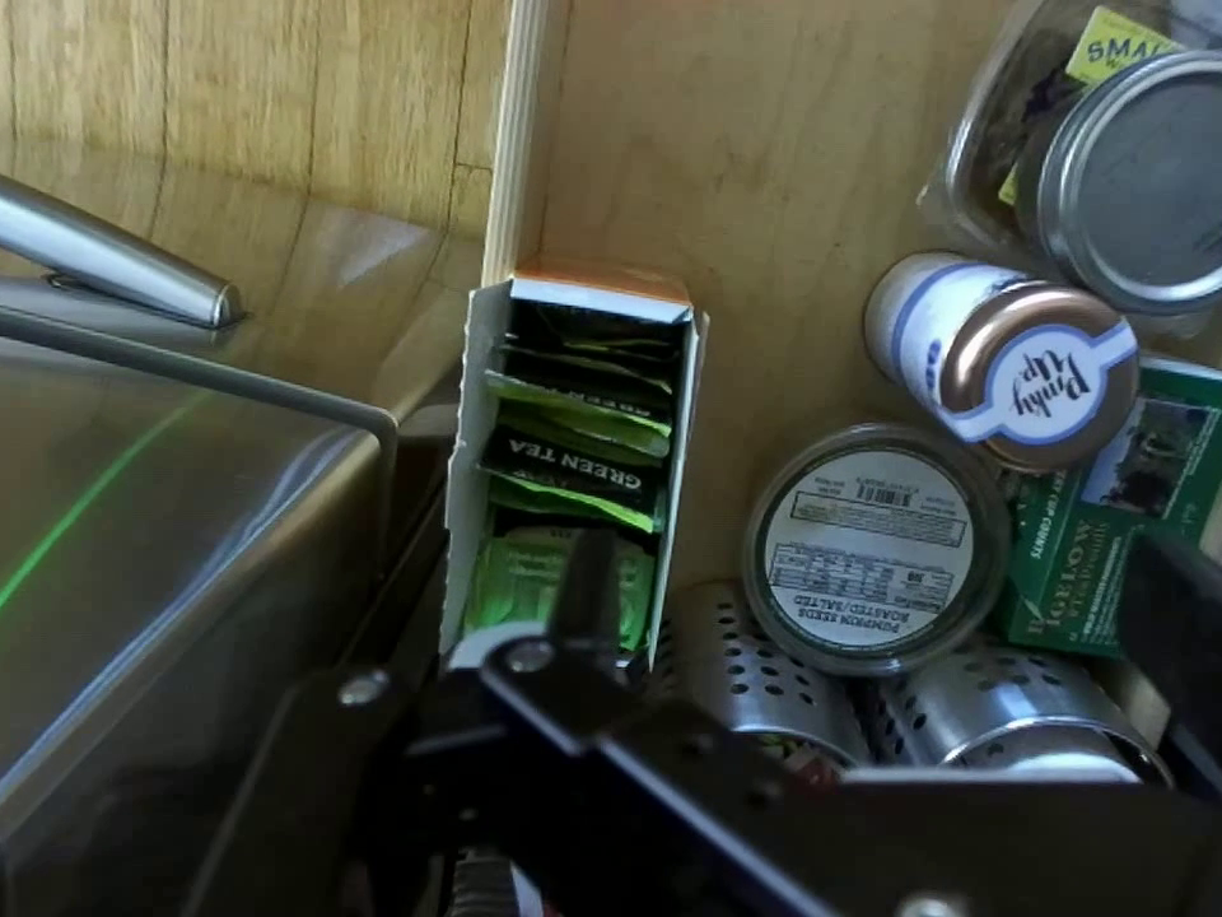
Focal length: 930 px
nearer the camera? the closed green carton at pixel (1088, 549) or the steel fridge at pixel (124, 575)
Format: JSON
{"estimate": "steel fridge"}
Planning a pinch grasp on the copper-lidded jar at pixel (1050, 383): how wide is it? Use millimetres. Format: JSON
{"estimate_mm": 60}
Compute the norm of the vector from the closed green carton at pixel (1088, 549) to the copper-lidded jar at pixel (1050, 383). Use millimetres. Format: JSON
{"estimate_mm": 114}
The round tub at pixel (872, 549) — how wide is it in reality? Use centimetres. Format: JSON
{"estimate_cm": 11.8}
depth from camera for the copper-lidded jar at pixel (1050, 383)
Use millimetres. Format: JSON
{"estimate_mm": 321}
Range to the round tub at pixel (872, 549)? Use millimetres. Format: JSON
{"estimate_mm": 419}
